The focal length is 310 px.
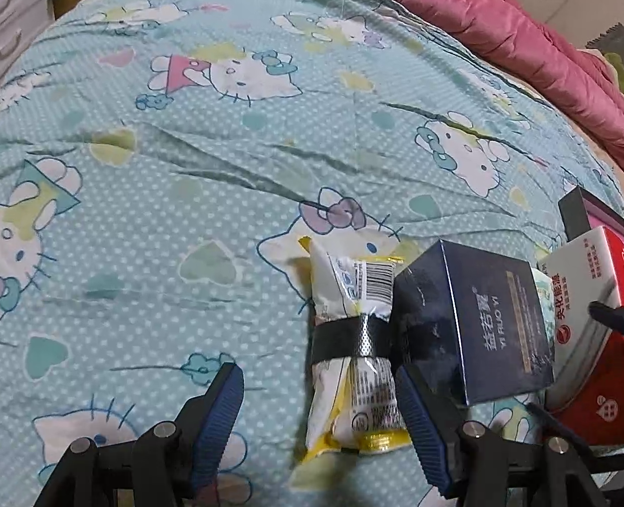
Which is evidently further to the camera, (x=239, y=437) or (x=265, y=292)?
(x=265, y=292)

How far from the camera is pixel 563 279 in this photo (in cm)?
20.0

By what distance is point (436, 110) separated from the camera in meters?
0.260

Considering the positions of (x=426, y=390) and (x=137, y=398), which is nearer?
(x=426, y=390)

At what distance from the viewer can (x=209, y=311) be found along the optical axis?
148mm

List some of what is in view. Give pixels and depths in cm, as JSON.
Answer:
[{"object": "bed", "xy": [124, 239], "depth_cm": 14.6}, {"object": "blue box", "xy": [475, 324], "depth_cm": 11.3}, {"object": "yellow snack packet", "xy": [354, 339], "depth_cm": 13.5}]

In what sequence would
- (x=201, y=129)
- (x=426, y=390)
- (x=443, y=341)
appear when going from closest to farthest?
(x=426, y=390)
(x=443, y=341)
(x=201, y=129)

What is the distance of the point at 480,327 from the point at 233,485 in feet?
0.448

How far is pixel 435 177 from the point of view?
223 mm

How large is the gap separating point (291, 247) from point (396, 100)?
174 mm

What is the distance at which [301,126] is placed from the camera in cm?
19.9

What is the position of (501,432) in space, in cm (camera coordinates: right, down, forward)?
(13.7, 12.5, 16.2)

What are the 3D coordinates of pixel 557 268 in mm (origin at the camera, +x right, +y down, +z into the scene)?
(218, 6, 210)

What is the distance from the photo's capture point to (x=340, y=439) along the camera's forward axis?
125mm

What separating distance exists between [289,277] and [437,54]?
353mm

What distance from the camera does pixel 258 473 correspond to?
0.119 metres

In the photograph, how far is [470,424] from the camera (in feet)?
0.230

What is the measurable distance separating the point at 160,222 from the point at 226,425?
11.4 centimetres
